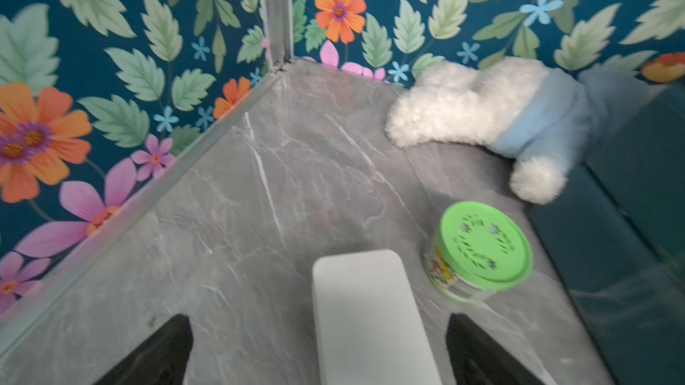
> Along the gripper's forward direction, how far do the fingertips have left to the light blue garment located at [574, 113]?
About 19.0 cm
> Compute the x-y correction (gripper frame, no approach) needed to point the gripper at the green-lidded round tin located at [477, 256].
Right 11.9 cm and down 5.5 cm
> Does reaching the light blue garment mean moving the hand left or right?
Right
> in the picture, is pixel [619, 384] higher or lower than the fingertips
Lower
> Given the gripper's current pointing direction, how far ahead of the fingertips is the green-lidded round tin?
About 9.4 cm
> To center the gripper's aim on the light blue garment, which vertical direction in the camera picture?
Up
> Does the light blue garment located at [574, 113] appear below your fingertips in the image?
No
